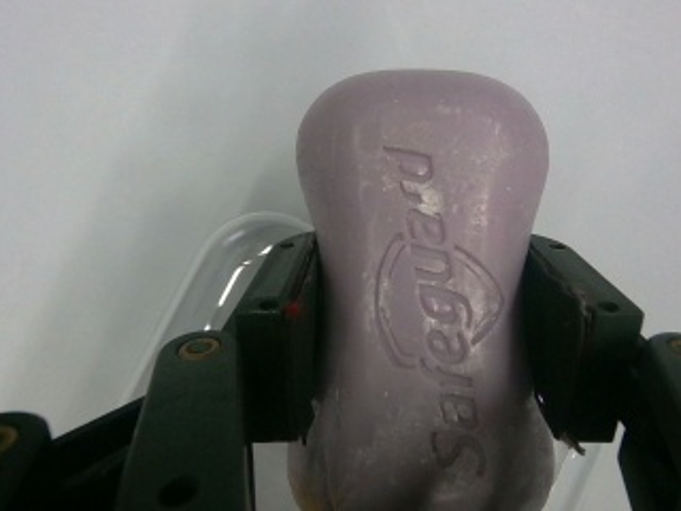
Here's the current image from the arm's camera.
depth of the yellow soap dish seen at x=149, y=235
I can't answer that: there isn't a yellow soap dish in the photo.
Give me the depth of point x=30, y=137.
17.5cm
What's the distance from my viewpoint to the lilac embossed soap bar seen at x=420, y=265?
8.2cm
